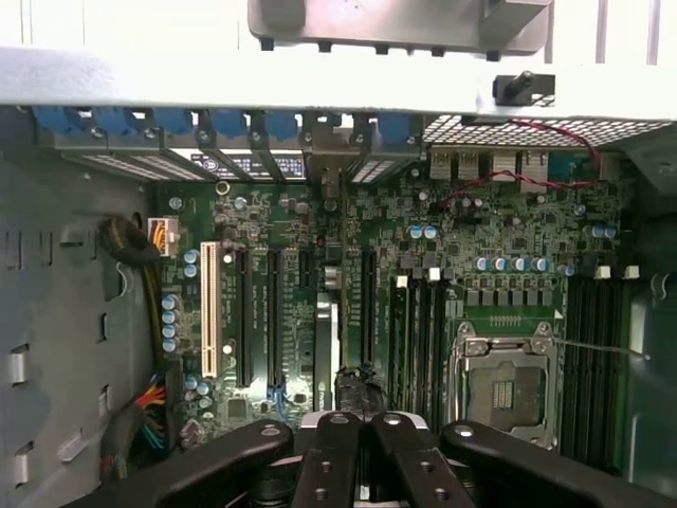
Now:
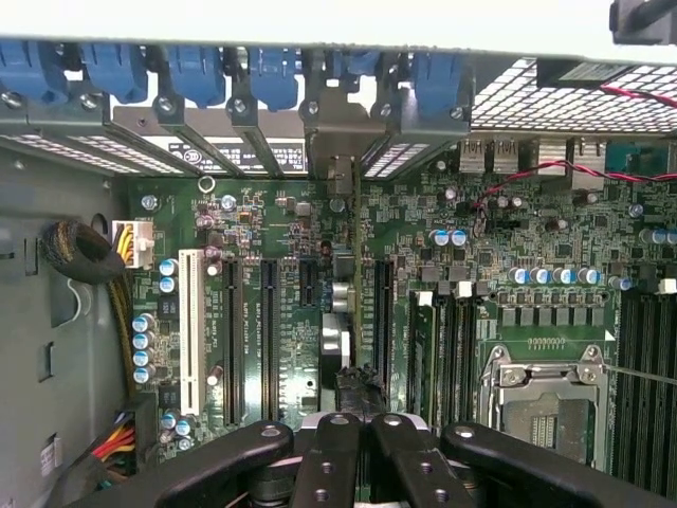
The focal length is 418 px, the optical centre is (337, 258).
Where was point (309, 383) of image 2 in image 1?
[307, 353]
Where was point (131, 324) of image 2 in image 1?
[161, 303]
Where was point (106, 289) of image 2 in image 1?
[141, 274]
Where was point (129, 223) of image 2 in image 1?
[161, 220]
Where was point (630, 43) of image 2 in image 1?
[507, 105]
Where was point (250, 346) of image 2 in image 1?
[258, 322]
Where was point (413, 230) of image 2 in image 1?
[393, 225]
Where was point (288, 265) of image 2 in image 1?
[289, 254]
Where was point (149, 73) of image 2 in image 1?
[193, 114]
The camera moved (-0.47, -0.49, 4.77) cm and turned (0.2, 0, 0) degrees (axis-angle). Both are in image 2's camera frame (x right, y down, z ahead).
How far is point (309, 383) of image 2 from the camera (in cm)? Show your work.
Same point in image 1: (307, 353)
Lens distortion: small
Without the rotation = (307, 353) rotated by (-0.2, 0, 0) degrees = (307, 355)
Parallax in y = 355 − 383 = -28 px
Pixels from centre = 355 − 258 = 97 px
Depth = (focal length × move down − pixels from centre × move ahead) ÷ parallax = (418 × (-0.49) − 97 × 4.77) ÷ (-28) = (-204.82 − 462.69) ÷ (-28) = -667.51 ÷ (-28) = 23.8 cm
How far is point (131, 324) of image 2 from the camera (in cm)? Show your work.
Same point in image 1: (161, 303)
Lens distortion: small
Without the rotation = (161, 303) rotated by (-0.2, 0, 0) degrees = (161, 304)
Parallax in x = 161 − 131 = 30 px
Pixels from centre = 161 − 337 = -176 px
Depth = (focal length × move right − pixels from centre × move ahead) ÷ parallax = (418 × (-0.47) − (-176) × 4.77) ÷ 30 = (-196.46 − (-839.52)) ÷ 30 = 643.06 ÷ 30 = 21.4 cm
